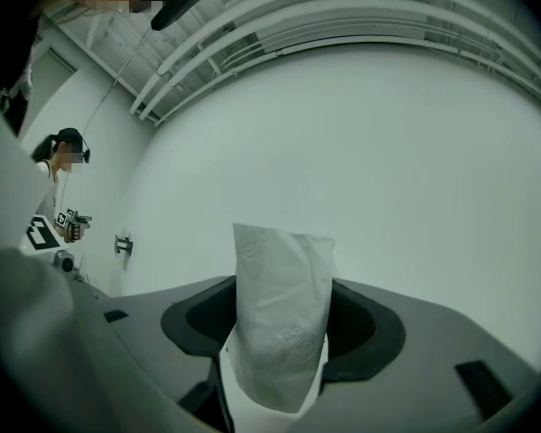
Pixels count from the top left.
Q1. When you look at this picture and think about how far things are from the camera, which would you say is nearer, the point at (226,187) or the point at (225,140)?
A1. the point at (226,187)

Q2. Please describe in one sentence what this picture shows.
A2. A wide-angle view shows a white, paper-like item held between the dark jaws of a gripper, with a plain pale wall, overhead pipes and a person in a dark cap in the background.

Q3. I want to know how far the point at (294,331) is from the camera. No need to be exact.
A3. 65 mm

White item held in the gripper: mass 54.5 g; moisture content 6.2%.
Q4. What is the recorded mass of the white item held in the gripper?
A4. 54.5 g

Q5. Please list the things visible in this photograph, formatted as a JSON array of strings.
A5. ["white paper-like item", "gripper with dark jaws", "person in a dark cap", "handheld device with black-and-white markers", "pale wall", "ceiling pipes"]

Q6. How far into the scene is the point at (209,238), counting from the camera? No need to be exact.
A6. 427 mm

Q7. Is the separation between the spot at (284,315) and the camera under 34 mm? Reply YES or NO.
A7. NO

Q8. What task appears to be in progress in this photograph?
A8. A gripper appears to be grasping and holding up a soft item.

